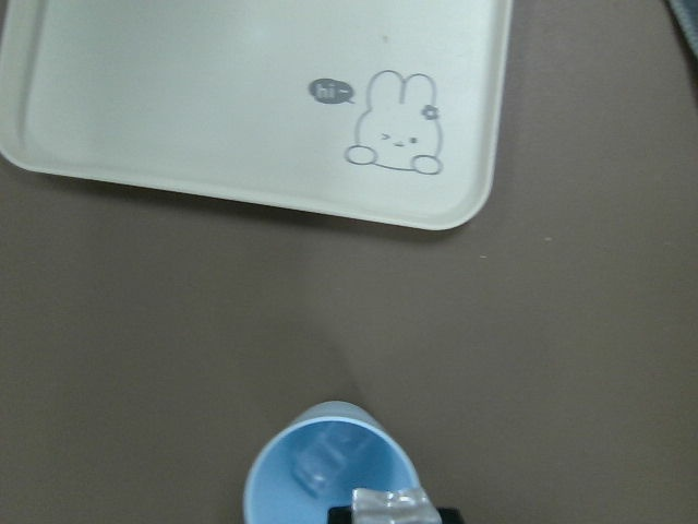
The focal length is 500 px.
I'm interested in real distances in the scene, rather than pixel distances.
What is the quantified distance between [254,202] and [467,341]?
15.4 cm

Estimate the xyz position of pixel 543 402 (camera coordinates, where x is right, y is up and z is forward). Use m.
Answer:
(0.117, -0.086, 0.304)

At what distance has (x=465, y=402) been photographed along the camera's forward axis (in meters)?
0.305

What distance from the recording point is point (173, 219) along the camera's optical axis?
31.2cm

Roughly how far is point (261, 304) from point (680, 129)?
0.930 feet

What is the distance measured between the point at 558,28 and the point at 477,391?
23.3cm

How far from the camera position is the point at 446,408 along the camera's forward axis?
0.304 meters

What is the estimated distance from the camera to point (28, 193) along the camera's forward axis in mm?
313

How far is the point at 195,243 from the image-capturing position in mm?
311

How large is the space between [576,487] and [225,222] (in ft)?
0.872

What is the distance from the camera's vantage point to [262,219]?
312mm

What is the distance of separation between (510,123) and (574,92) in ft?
0.148

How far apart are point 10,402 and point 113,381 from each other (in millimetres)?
64

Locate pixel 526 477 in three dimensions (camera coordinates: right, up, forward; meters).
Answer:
(0.105, -0.130, 0.301)

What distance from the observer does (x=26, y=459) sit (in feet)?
0.993

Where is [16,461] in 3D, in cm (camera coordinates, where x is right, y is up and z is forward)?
(-20.1, -12.1, 30.3)

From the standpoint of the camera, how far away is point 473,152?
31.3 centimetres

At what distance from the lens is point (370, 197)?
312 mm
